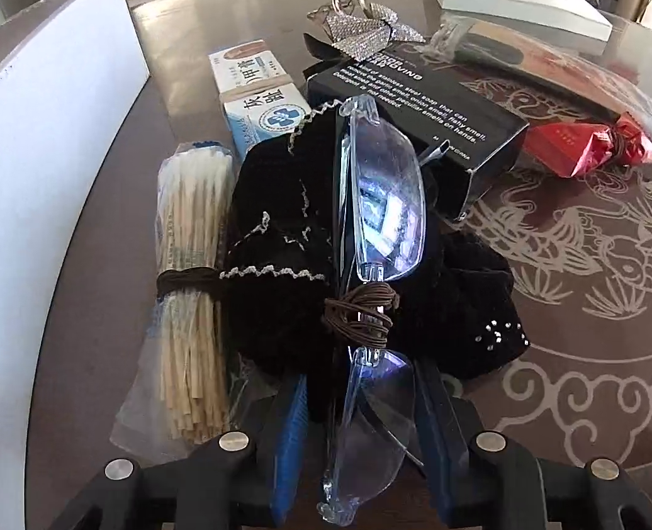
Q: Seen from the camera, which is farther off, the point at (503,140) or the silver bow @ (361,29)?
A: the silver bow @ (361,29)
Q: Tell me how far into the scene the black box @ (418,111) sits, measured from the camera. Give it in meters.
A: about 0.168 meters
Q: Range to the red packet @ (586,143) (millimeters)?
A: about 165 millimeters
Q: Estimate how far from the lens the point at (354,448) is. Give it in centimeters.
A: about 10.8 centimeters
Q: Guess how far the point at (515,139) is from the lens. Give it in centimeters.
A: about 16.1 centimeters
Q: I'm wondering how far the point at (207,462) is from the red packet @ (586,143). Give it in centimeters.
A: about 21.6 centimeters
